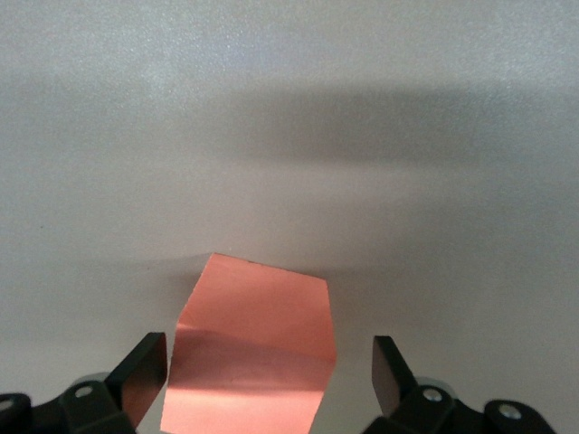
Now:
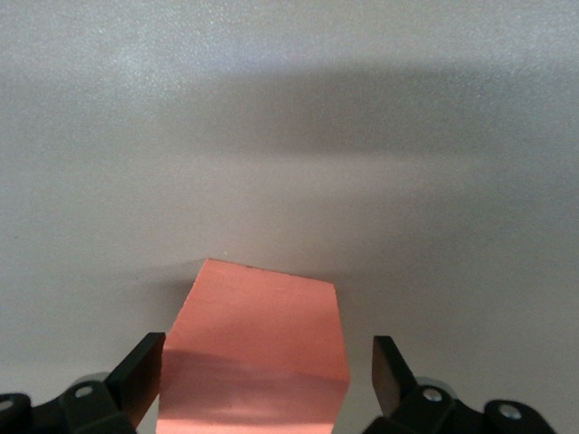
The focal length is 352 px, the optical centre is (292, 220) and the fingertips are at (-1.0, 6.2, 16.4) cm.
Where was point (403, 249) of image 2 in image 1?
[389, 250]
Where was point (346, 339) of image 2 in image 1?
[337, 330]
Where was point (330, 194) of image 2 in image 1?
[326, 199]
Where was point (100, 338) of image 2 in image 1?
[111, 323]
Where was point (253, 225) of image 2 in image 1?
[256, 224]
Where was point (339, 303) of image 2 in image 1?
[330, 297]
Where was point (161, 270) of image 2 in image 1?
[171, 262]
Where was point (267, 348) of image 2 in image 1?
[266, 330]
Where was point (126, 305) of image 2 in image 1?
[137, 292]
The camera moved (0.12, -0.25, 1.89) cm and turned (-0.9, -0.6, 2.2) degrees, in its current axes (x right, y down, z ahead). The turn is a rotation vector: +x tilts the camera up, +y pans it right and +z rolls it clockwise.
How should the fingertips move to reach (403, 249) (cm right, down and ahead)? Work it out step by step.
Same point in image 1: (389, 250)
Lens distortion: small
With the camera's turn undone = (389, 250) rotated by (0.9, 0.6, -2.2) degrees = (394, 241)
Parallax in x = 394 - 403 = -9 px, too small to triangulate
Depth ≈ 16.2 cm
Right of the camera = (x - centre x) · depth / focal length = (403 - 292) · 16.2 / 352 = 5.1 cm
Down from the camera = (y - centre y) · depth / focal length = (249 - 220) · 16.2 / 352 = 1.3 cm
Offset = (right, down, depth) - fingertips = (5.1, 1.3, 16.2) - (-1.0, 6.2, 16.4) = (6.1, -4.9, -0.2) cm
Is that point where the fingertips would close? no
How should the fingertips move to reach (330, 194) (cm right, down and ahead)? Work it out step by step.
Same point in image 1: (326, 199)
Lens distortion: small
With the camera's turn undone = (326, 199) rotated by (0.9, 0.6, -2.2) degrees = (329, 192)
Parallax in y = 192 - 194 = -2 px, too small to triangulate
Depth ≈ 15.2 cm
Right of the camera = (x - centre x) · depth / focal length = (330 - 292) · 15.2 / 352 = 1.6 cm
Down from the camera = (y - centre y) · depth / focal length = (194 - 220) · 15.2 / 352 = -1.1 cm
Offset = (right, down, depth) - fingertips = (1.6, -1.1, 15.2) - (-1.0, 6.2, 16.4) = (2.6, -7.3, -1.2) cm
Is that point where the fingertips would close? no
